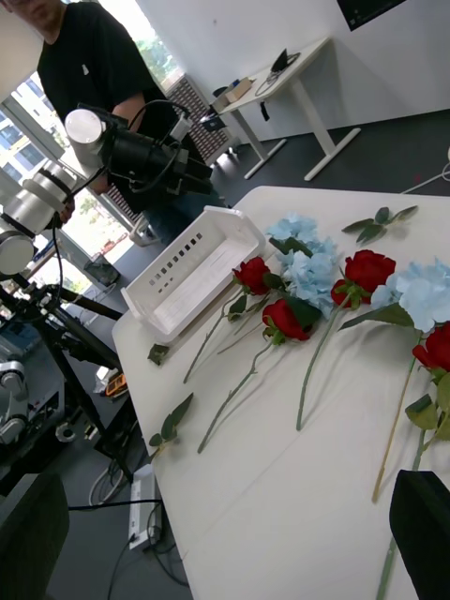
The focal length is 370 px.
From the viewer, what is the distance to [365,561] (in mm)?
375

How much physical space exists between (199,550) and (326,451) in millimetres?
223

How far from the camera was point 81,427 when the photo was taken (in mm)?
2492

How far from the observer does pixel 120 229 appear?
15.878 ft

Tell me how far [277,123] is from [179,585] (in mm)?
3819

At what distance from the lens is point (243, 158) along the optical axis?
4352 mm

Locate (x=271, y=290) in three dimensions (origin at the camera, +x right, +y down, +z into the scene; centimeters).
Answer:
(11.2, -2.5, 81.5)

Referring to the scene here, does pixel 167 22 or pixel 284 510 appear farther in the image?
pixel 167 22

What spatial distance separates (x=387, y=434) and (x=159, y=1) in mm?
4395

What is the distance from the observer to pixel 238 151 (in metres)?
4.72

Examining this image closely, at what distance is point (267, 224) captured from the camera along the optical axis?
105.1 cm

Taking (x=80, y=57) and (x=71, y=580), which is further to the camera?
(x=71, y=580)

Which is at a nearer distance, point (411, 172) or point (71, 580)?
point (71, 580)

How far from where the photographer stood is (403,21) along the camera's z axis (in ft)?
6.66

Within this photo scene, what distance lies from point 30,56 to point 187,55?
5.374 feet

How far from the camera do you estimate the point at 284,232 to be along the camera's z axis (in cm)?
75.4

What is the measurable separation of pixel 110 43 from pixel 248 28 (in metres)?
2.32

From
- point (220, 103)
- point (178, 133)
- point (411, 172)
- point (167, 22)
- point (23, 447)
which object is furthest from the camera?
point (167, 22)

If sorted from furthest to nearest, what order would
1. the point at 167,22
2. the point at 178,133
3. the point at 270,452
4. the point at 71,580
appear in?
1. the point at 167,22
2. the point at 71,580
3. the point at 178,133
4. the point at 270,452

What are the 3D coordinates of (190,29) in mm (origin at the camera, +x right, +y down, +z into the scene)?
(-285, -2620, 3509)

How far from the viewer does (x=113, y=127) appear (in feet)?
2.20

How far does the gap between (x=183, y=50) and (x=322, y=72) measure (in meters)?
1.88

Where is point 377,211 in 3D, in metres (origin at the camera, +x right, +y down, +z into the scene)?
(0.329, -0.189, 0.769)
